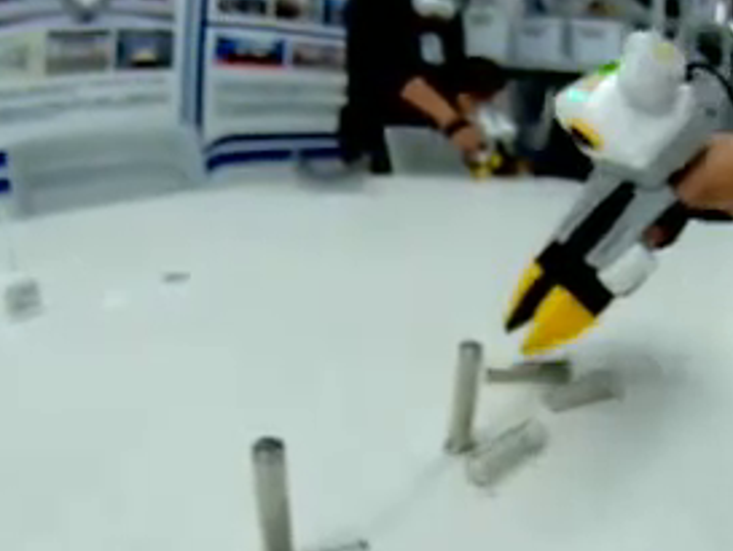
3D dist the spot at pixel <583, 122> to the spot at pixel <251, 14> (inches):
93.2
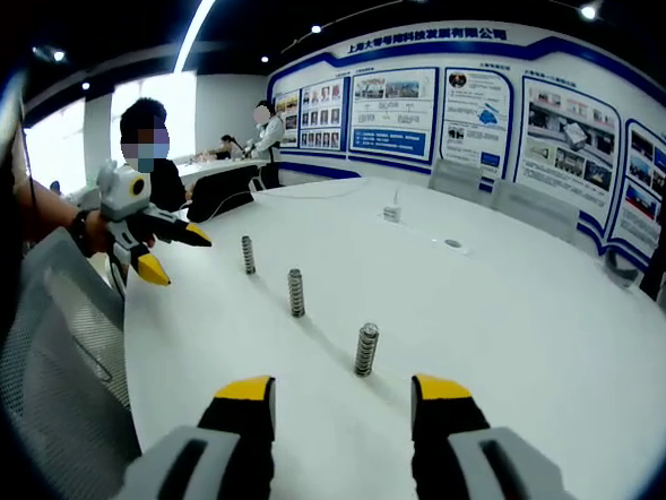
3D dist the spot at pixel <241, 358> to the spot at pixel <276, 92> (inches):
193.8
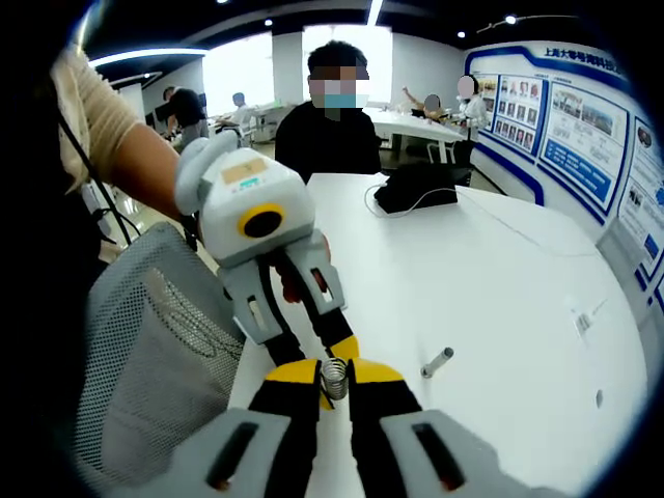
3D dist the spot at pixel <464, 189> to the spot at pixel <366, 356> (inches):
23.5
